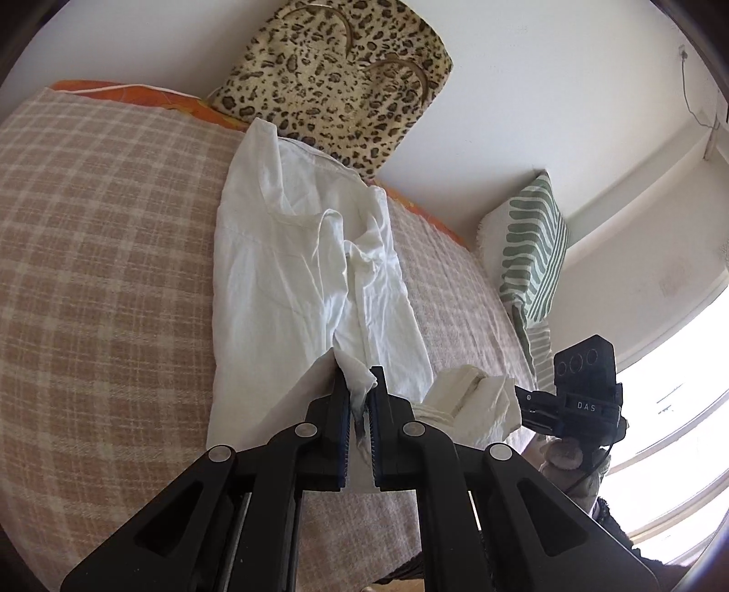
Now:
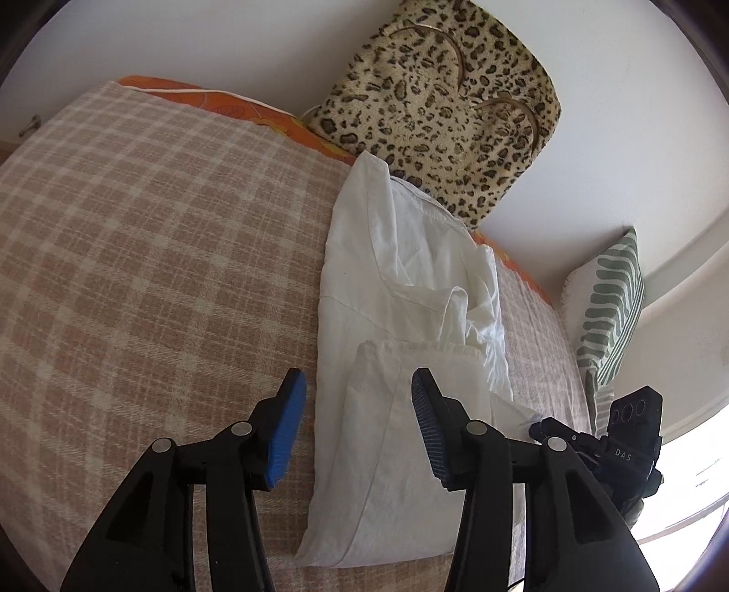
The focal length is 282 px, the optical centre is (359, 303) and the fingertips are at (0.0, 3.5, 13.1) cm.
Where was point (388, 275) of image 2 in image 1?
[274, 208]
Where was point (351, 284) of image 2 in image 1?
[241, 218]
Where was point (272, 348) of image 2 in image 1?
[178, 269]
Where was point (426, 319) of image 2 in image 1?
[304, 236]
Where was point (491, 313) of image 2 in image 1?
[378, 238]
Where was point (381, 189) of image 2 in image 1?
[268, 145]
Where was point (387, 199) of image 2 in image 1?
[274, 152]
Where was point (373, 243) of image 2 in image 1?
[261, 187]
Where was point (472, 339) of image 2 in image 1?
[356, 259]
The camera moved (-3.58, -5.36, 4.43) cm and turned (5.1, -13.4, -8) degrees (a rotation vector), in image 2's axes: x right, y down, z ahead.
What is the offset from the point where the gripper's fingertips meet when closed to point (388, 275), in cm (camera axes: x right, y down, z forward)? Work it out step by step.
Same point in image 1: (274, 208)
Lens distortion: too large to triangulate
Estimated depth: about 24.2 cm
Right of the camera = (x - centre x) * depth / focal length = (388 - 359) * 24.2 / 282 = 2.5 cm
Down from the camera = (y - centre y) * depth / focal length = (275 - 303) * 24.2 / 282 = -2.4 cm
Offset = (right, down, depth) - fingertips = (2.5, -2.4, 24.2) - (0.0, 3.5, 13.1) = (2.5, -5.9, 11.1) cm
Would closing now pinch that exact spot? no
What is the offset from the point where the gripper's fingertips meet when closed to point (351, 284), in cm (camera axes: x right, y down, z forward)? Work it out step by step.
Same point in image 1: (241, 218)
Lens distortion: too large to triangulate
Estimated depth: about 22.2 cm
Right of the camera = (x - centre x) * depth / focal length = (351 - 359) * 22.2 / 282 = -0.6 cm
Down from the camera = (y - centre y) * depth / focal length = (284 - 303) * 22.2 / 282 = -1.5 cm
Offset = (right, down, depth) - fingertips = (-0.6, -1.5, 22.2) - (0.0, 3.5, 13.1) = (-0.6, -5.0, 9.1) cm
Would closing now pinch that exact spot? no
